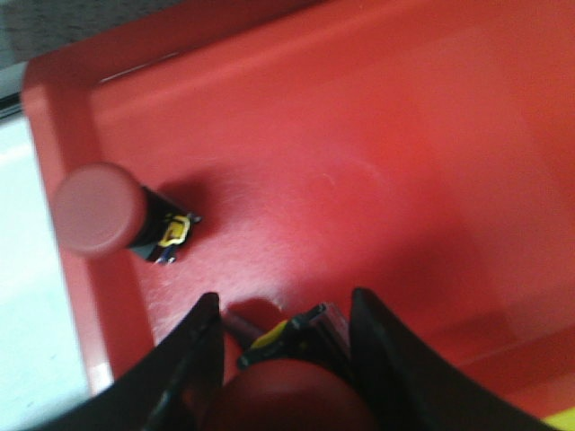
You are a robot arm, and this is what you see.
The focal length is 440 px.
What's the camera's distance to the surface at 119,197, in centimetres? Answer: 17.3
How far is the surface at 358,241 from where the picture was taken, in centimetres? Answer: 23.5
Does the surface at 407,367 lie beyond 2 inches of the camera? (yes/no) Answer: Yes.
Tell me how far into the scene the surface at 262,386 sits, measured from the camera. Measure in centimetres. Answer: 8.9
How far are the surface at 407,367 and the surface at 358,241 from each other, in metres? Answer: 0.159
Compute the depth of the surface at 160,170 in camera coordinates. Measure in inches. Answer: 9.9
